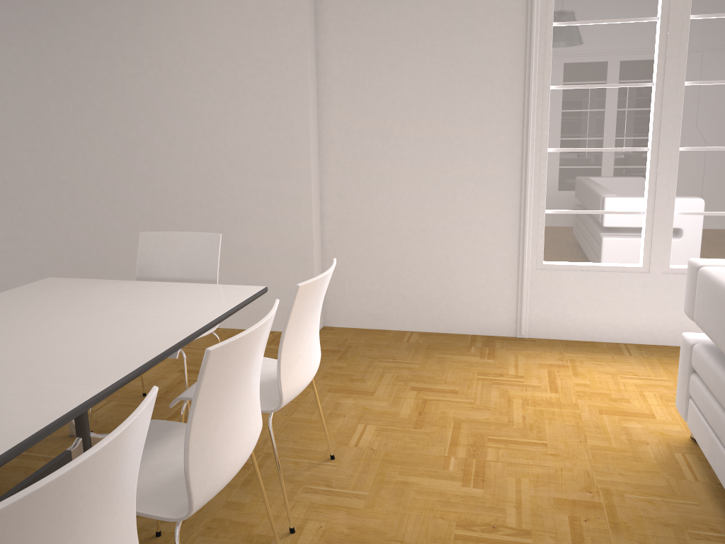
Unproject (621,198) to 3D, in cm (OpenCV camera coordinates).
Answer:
(171, -40, 414)

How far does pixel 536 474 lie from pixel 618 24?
285 cm

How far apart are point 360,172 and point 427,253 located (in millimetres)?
747

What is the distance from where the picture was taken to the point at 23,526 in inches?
36.8

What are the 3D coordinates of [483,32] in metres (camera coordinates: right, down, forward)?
(0.79, -1.47, 4.09)

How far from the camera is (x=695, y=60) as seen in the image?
12.8 ft

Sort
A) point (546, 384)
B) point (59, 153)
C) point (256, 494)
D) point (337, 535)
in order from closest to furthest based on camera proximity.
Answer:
1. point (337, 535)
2. point (256, 494)
3. point (546, 384)
4. point (59, 153)

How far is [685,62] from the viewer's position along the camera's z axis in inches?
152

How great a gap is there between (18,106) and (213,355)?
4191 mm

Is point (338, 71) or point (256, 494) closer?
point (256, 494)

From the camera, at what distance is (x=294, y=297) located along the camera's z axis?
2153 millimetres

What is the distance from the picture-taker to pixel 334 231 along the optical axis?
15.1 ft

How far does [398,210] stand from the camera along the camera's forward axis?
445 centimetres

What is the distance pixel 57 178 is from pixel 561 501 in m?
4.22

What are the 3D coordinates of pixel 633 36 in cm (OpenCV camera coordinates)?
(170, -140, 394)

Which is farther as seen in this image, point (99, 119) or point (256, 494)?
point (99, 119)

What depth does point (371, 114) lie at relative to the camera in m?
4.36

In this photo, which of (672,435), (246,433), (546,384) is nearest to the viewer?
(246,433)

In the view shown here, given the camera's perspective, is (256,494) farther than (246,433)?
Yes

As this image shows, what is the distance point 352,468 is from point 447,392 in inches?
37.6

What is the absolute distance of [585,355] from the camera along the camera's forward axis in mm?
4059

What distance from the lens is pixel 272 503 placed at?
2480 millimetres

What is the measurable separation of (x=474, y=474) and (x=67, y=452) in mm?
1676
